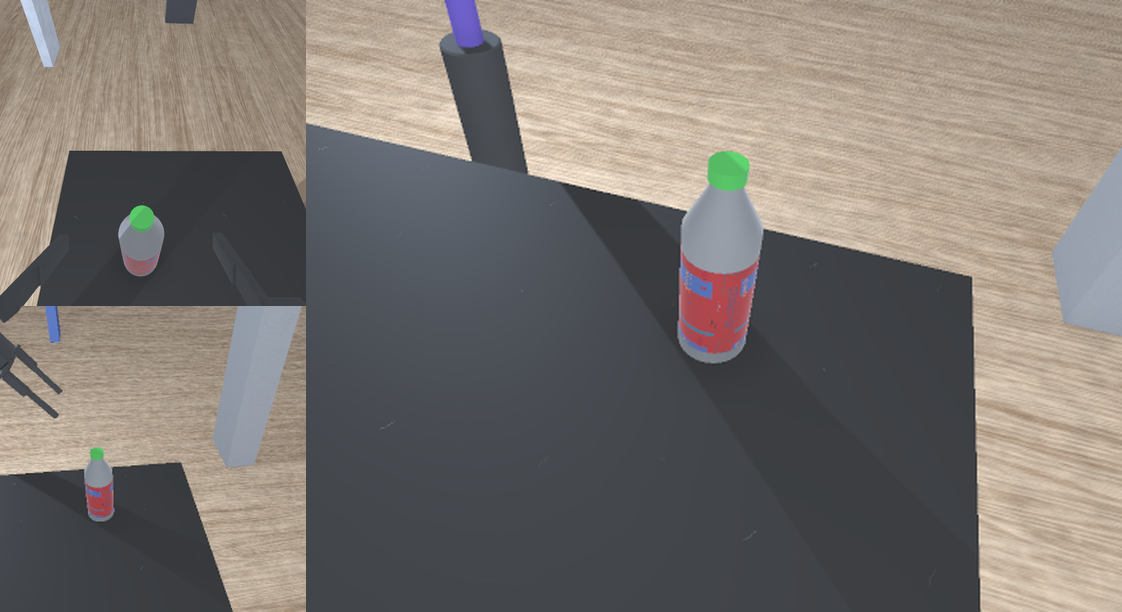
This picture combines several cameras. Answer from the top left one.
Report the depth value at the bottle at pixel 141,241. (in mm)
About 317 millimetres.
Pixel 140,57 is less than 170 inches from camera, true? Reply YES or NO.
YES
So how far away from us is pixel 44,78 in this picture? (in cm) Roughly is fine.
I'd estimate 184 centimetres.
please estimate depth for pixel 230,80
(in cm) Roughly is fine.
I'd say 193 centimetres.
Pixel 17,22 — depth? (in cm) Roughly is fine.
Approximately 230 centimetres.
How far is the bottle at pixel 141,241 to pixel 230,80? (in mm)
That's roughly 1853 millimetres.
